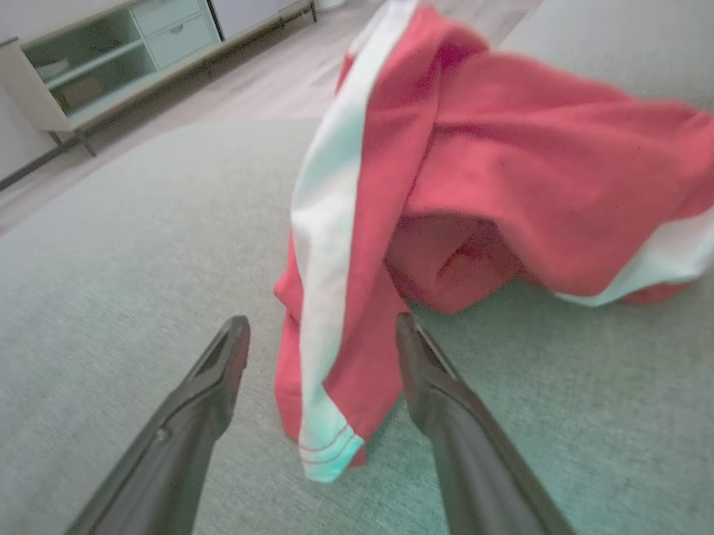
Q1. depth of the spot at (16, 302) relative to the garment at (509, 149), how much more
Answer in a sentence.
A1. How much farther the spot at (16, 302) is than the garment at (509, 149) from the camera: 12.6cm.

Q2. Work out how far the spot at (422, 117) is from the camera's viewpoint. Answer in a sentence.
A2. The range from the camera to the spot at (422, 117) is 12.1cm.

Q3. Give the depth of the spot at (298, 148) relative to the camera. Answer in a sentence.
A3. The spot at (298, 148) is at a depth of 32.1cm.

Q4. What is the Euclidean distance between the spot at (546, 345) and the garment at (509, 149)? Answer in a sentence.
A4. The vector from the spot at (546, 345) to the garment at (509, 149) has a length of 7.6cm.

Q5. Which is closer: the spot at (72, 29), the spot at (546, 345)? Answer in a sentence.
A5. Of the spot at (72, 29) and the spot at (546, 345), the one in front from the camera's view is the spot at (546, 345).

Q6. How far away does the spot at (461, 120) sit from the point where this was shot? Answer in a sentence.
A6. Looking through the camera, the spot at (461, 120) is about 12.5cm away.

Q7. how far away is the spot at (525, 377) from the spot at (422, 117)
Tell me briefly.
A7. Straight-line distance, the spot at (422, 117) to the spot at (525, 377): 9.9cm.

